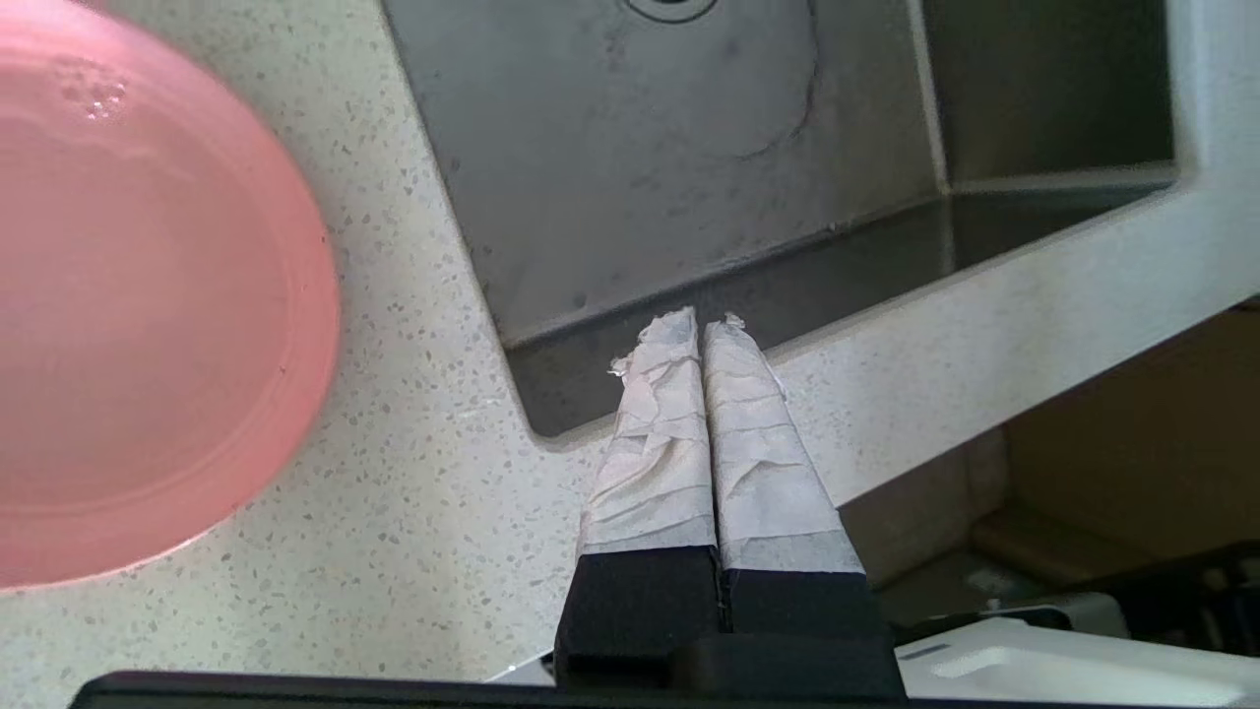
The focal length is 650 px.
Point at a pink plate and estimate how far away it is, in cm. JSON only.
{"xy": [139, 315], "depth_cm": 23.9}
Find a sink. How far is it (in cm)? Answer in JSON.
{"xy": [689, 148], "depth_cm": 54.9}
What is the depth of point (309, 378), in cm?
24.3
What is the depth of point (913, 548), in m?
1.41
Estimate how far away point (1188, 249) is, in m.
0.45
